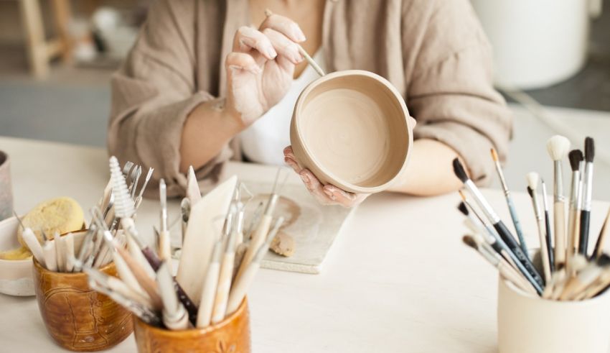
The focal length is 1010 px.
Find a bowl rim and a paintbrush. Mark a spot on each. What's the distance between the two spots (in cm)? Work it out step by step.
Bowl rim: pixel (326, 170), depth ~ 107.5 cm
Paintbrush: pixel (559, 200), depth ~ 94.8 cm
Difference across the image ~ 21.8 cm
Depth difference = 107.5 - 94.8 = 12.7 cm
Total distance = sqrt(difference across the image**2 + depth difference**2) = sqrt(21.8**2 + 12.7**2) = 25.2 cm
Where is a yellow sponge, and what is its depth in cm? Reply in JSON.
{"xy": [53, 218], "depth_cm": 114.7}
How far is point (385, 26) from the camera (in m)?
1.415
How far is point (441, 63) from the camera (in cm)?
138.9
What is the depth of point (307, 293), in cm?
110.1
